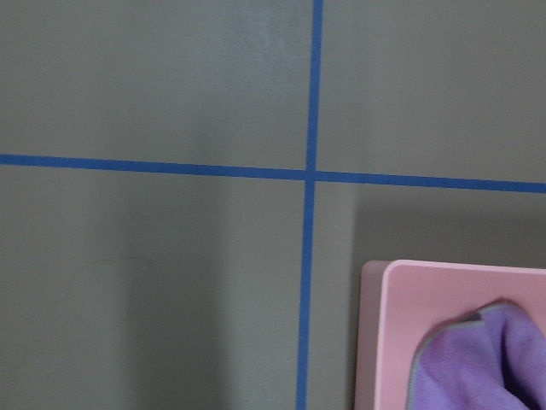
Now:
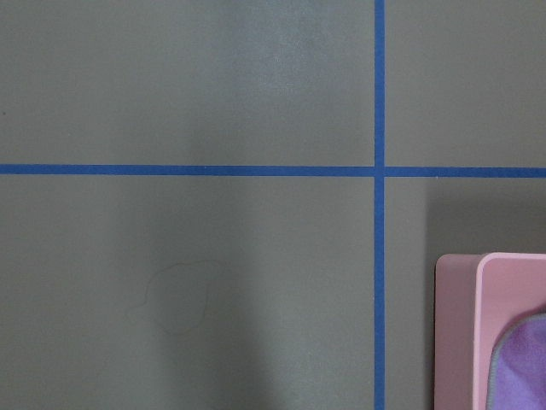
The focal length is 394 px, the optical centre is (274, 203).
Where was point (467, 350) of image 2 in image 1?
[373, 356]
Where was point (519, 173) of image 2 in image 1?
[446, 184]
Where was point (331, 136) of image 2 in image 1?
[264, 138]
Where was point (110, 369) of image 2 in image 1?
[29, 365]
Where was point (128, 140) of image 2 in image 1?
[58, 132]
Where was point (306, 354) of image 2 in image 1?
[229, 355]
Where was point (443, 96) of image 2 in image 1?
[376, 104]
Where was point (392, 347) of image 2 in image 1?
[314, 350]
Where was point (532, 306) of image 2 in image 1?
[454, 314]
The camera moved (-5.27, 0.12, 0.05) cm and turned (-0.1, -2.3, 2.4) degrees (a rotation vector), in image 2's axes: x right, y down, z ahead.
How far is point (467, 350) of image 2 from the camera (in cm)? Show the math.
Match in image 1: (373, 356)
Lens distortion: small
With the camera's turn undone = (373, 356) rotated by (0.1, 2.3, -2.4) degrees = (396, 352)
Parallax in x = 396 - 467 = -71 px
Pixels from centre = 396 - 274 = 122 px
Depth = (focal length * move right - pixels from centre * move ahead) / parallax = (394 * (-5.27) - 122 * 0.05) / (-71) = (-2076.38 - 6.1) / (-71) = -2082.48 / (-71) = 29.3 cm
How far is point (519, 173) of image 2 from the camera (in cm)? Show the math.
Match in image 1: (446, 184)
Lens distortion: small
With the camera's turn undone = (446, 184) rotated by (0.1, 2.3, -2.4) degrees = (464, 175)
Parallax in x = 464 - 519 = -55 px
Pixels from centre = 464 - 274 = 190 px
Depth = (focal length * move right - pixels from centre * move ahead) / parallax = (394 * (-5.27) - 190 * 0.05) / (-55) = (-2076.38 - 9.5) / (-55) = -2085.88 / (-55) = 37.9 cm
